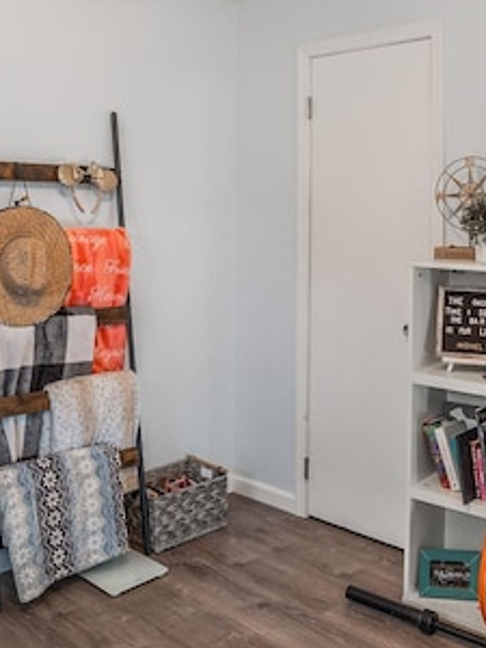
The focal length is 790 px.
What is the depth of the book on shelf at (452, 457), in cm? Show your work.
Edges: (451, 420), (452, 491)
Real span ~ 24.9 cm
Span in pixels = sqrt((452 - 451)**2 + (491 - 420)**2) = 71 px
Distance from the camera = focal length * real span / span in pixels = 790 * 24.9 / 71 = 277.1 cm
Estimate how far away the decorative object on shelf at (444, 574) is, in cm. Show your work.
Edges: (417, 573), (477, 573)
Real span ~ 21.9 cm
Span in pixels = 477 - 417 = 60 px
Distance from the camera = focal length * real span / span in pixels = 790 * 21.9 / 60 = 288.4 cm
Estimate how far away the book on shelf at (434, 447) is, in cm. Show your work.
Edges: (435, 416), (443, 488)
Real span ~ 26.0 cm
Span in pixels = sqrt((443 - 435)**2 + (488 - 416)**2) = 72 px
Distance from the camera = focal length * real span / span in pixels = 790 * 26.0 / 72 = 285.3 cm
